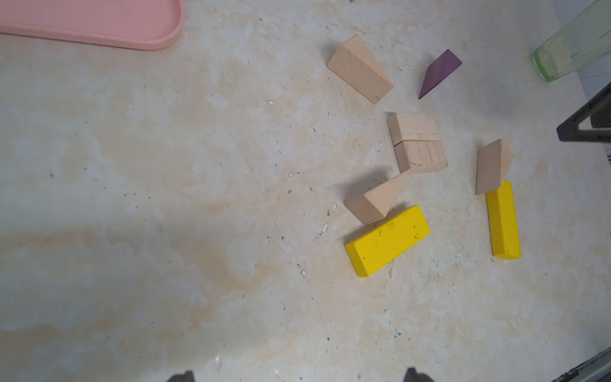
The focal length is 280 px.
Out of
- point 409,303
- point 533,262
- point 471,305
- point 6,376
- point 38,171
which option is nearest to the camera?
point 6,376

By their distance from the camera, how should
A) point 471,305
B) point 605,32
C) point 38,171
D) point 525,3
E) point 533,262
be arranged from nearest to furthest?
point 38,171, point 471,305, point 533,262, point 605,32, point 525,3

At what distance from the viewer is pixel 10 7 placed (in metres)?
0.18

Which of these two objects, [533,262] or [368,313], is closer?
[368,313]

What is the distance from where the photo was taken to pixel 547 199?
43.2cm

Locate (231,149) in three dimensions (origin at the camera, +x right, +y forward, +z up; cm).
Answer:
(-6.0, 22.4, 3.0)

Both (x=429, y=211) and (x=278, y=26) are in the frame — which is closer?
(x=278, y=26)

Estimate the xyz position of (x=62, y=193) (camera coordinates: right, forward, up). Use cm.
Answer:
(-14.9, 16.4, -0.2)

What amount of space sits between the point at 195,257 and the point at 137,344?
2.31 inches

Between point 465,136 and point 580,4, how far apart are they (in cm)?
53.2

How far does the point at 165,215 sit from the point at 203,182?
35 mm

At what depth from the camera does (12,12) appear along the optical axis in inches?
7.00

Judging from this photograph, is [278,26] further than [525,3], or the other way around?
[525,3]

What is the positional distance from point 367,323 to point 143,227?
0.19 metres

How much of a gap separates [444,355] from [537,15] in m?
0.64

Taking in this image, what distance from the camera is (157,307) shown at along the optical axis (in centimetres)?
17.0

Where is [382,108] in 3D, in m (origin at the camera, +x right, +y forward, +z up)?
(0.082, 0.319, 0.081)

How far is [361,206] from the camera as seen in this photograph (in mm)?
248

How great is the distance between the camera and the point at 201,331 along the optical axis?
177 millimetres

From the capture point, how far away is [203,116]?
0.724 feet

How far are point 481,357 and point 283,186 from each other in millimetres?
258

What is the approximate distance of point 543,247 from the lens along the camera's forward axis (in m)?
0.39

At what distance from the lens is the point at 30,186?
15.8cm
